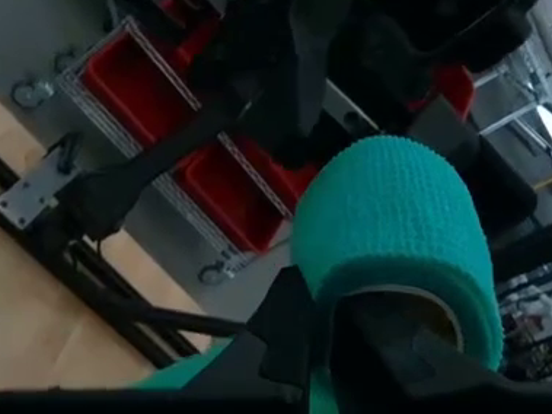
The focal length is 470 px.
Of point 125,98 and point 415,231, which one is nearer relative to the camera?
point 415,231

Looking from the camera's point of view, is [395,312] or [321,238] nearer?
[395,312]

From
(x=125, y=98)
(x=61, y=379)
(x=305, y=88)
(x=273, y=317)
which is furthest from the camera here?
(x=125, y=98)

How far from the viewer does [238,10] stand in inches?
6.41

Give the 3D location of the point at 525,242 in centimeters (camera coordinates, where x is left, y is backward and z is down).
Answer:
(-31.4, -59.4, 4.5)

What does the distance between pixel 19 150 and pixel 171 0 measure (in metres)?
0.65

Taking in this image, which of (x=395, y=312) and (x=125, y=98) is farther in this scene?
(x=125, y=98)

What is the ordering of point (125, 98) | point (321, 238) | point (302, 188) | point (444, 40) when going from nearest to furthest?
point (321, 238) → point (444, 40) → point (125, 98) → point (302, 188)

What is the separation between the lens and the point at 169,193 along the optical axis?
2.14m

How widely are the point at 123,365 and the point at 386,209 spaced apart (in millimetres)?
681

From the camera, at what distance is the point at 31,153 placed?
73.1 cm

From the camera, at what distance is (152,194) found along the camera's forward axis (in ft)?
7.60

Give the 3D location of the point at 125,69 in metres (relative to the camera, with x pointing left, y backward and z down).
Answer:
(0.612, -1.908, -0.562)

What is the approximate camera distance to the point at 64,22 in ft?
7.93

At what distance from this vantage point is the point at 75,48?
2.35 m

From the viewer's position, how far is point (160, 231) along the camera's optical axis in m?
2.21

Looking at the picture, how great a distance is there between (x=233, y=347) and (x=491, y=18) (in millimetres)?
163

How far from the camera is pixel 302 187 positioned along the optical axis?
2.18 meters

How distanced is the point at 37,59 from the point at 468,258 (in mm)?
2366

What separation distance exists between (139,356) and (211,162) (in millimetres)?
1557

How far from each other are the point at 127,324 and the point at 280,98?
25.17 inches

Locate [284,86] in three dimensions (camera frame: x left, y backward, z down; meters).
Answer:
(-0.003, -0.148, -0.038)

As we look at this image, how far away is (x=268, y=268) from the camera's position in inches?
116.68
